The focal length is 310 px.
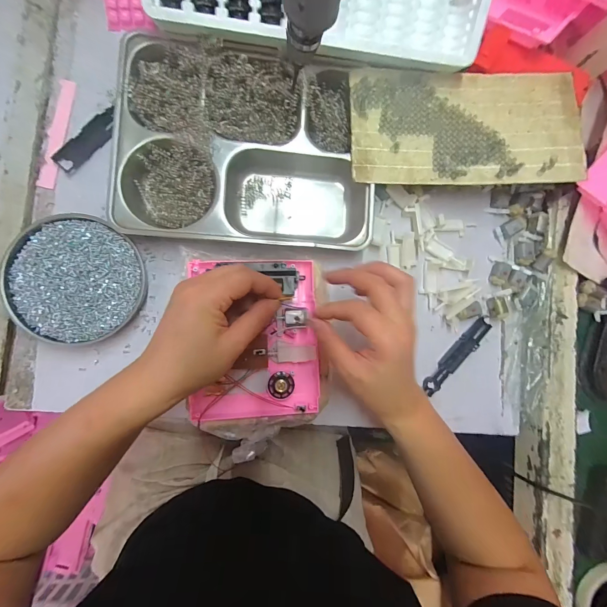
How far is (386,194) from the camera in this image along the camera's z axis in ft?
1.25

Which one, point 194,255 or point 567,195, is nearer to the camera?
point 194,255

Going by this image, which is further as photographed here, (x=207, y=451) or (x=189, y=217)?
(x=207, y=451)

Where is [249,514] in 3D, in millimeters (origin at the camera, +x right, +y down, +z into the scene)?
(-65, 253, 375)

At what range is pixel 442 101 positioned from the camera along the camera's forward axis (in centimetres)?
36.0

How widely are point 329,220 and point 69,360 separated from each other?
33.5cm

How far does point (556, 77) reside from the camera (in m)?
0.37

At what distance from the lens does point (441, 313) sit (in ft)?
1.30

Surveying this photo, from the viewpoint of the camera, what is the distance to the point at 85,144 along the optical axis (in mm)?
353

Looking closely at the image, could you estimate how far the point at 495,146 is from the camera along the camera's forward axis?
0.36 m

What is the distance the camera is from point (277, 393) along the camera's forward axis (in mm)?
331

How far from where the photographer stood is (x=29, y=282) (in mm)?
319

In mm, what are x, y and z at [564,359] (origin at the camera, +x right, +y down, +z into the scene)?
(331, 71, 395)

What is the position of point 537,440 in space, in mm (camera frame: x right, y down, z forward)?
(298, 175, 398)

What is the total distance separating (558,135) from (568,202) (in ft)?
0.28

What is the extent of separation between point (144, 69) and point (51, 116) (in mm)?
121

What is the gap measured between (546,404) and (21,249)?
0.63m

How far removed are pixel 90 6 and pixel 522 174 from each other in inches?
21.10

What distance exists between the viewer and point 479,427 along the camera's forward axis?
1.301 feet

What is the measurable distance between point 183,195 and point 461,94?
0.34 m

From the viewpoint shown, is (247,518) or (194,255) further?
(247,518)
